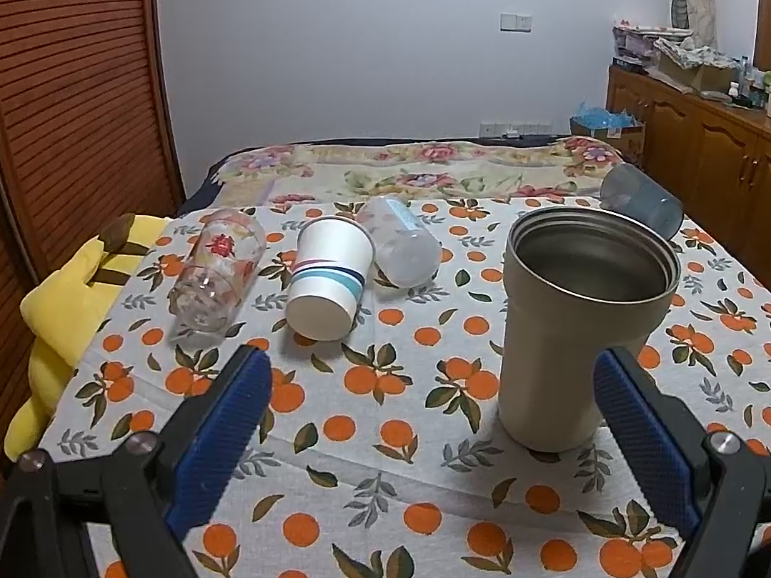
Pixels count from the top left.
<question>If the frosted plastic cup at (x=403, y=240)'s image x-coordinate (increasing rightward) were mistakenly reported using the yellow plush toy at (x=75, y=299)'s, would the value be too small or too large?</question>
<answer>too small</answer>
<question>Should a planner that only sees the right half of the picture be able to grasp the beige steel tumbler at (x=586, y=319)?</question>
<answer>yes</answer>
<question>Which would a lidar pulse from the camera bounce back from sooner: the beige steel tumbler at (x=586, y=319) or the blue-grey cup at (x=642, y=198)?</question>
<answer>the beige steel tumbler</answer>
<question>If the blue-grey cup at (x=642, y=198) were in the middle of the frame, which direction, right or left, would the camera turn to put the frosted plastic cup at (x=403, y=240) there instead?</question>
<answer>left</answer>
